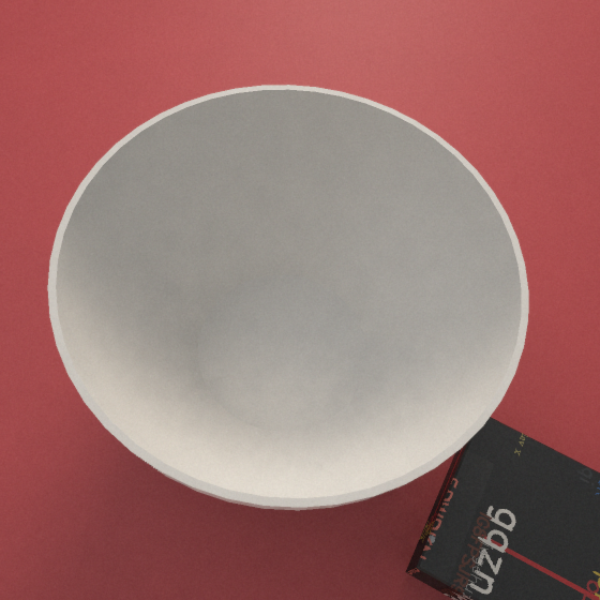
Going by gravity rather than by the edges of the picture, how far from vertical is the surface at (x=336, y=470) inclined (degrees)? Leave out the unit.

33

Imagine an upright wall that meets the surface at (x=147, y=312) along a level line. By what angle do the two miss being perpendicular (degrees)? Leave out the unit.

53

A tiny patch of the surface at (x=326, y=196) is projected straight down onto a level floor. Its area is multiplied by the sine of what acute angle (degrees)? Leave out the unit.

34

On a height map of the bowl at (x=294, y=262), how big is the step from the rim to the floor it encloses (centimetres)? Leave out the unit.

7

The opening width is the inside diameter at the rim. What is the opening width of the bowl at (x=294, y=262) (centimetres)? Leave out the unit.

15

